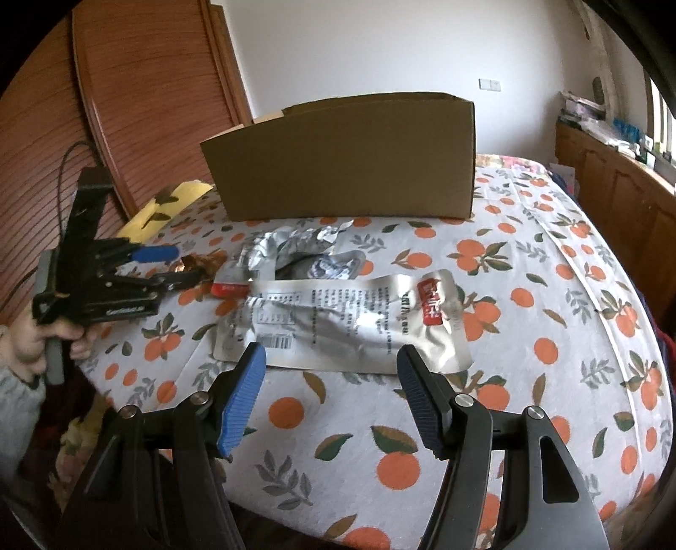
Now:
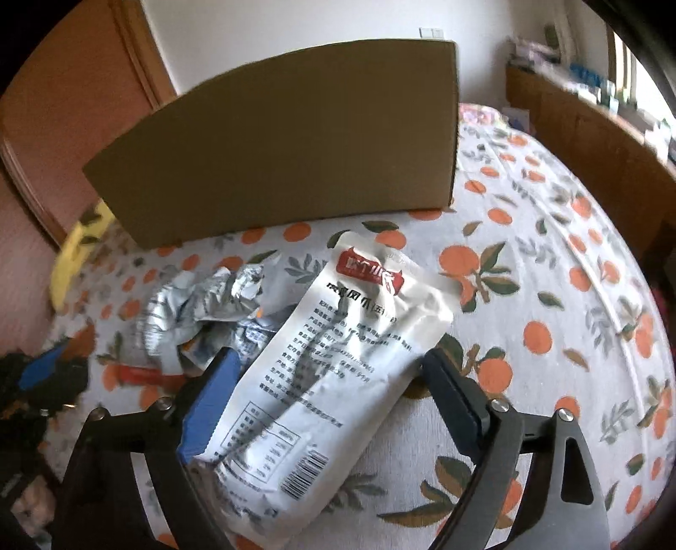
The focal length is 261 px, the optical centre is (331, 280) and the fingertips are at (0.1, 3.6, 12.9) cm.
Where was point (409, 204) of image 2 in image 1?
[440, 213]
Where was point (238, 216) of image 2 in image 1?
[315, 206]
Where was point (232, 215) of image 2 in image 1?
[310, 205]
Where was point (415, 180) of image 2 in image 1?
[445, 196]
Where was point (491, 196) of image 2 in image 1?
[503, 215]
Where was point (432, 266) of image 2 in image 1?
[451, 249]
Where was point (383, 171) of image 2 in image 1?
[424, 186]
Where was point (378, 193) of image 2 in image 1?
[418, 204]
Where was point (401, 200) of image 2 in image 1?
[434, 210]
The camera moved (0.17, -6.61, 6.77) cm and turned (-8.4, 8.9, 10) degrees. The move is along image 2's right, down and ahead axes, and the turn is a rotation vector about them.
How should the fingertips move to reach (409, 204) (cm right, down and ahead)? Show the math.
Match in image 1: (440, 213)
Lens distortion: too large to triangulate
Depth by eye: about 17.8 cm
Right of the camera: about 5.7 cm
Down from the camera: about -5.5 cm
From the fingertips = (right, down, depth) - fingertips = (5.7, -5.5, 17.8) - (0.1, 3.6, 12.9) = (5.6, -9.1, 4.9) cm
If I closed now, would that point be between the fingertips? no
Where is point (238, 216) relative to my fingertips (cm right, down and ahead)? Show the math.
Match in image 1: (315, 206)
Lens distortion: small
With the camera's turn undone = (315, 206) rotated by (8.4, -8.9, -10) degrees = (254, 168)
Disparity in y = 168 - 216 = -48 px
Pixels from centre = 168 - 280 = -112 px
Depth = (focal length * move down - pixels from centre * move ahead) / disparity = (261 * (-6.61) - (-112) * 6.77) / (-48) = (-1725.21 - (-758.24)) / (-48) = -966.97 / (-48) = 20.1 cm
Right of the camera: about -7.7 cm
Down from the camera: about -5.3 cm
From the fingertips = (right, down, depth) - fingertips = (-7.7, -5.3, 20.1) - (0.1, 3.6, 12.9) = (-7.8, -8.9, 7.2) cm
If I closed now, would that point be between the fingertips? no
